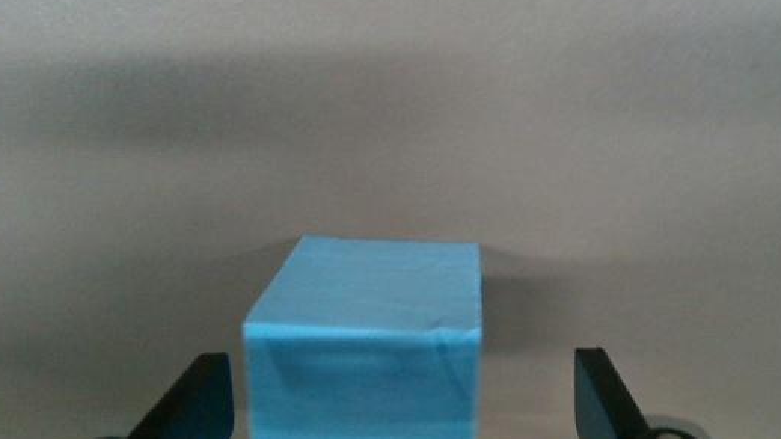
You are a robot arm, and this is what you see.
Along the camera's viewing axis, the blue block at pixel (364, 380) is 14.2 cm out.
